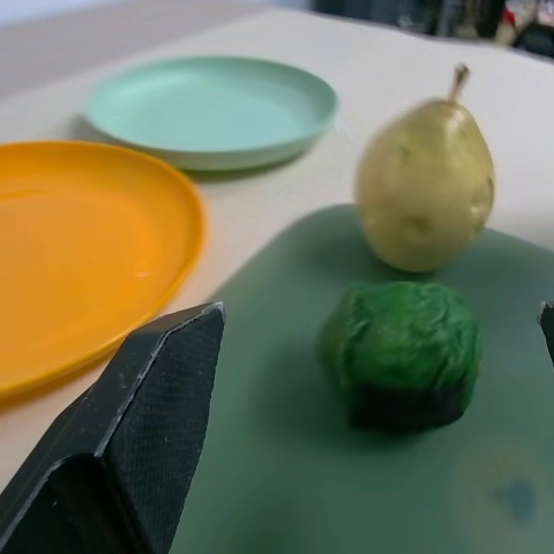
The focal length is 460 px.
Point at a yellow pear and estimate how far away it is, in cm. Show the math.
Location: (426, 170)
Opposite edges: (366, 237), (484, 138)
Size in the image = sqrt((484 - 366)**2 + (237 - 138)**2) = 154 px
Physical size ~ 7.2 cm
Depth = focal length * physical size / size in the image = 460 * 7.2 / 154 = 21.5 cm
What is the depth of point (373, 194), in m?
0.216
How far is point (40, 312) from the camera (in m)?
0.215
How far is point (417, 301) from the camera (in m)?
0.160
